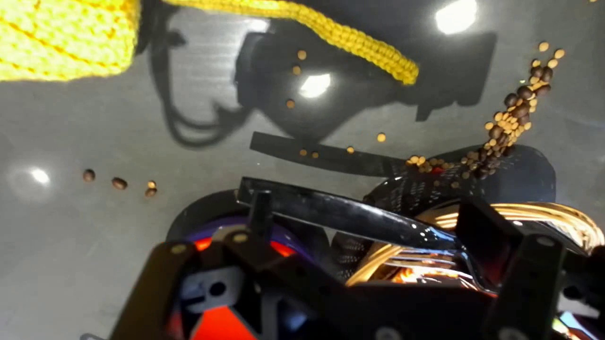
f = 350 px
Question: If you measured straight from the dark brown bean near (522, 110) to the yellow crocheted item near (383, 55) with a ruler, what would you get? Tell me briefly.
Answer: Around 109 mm, point to point.

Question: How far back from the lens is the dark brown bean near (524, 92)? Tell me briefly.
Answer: Looks like 239 mm.

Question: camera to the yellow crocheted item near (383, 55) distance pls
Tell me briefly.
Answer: Approximately 221 mm.

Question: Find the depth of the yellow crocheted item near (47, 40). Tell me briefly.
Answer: The depth is 177 mm.

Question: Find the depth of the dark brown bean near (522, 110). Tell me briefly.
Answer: About 243 mm.

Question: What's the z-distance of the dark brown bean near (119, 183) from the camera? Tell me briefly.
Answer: It's roughly 267 mm from the lens.

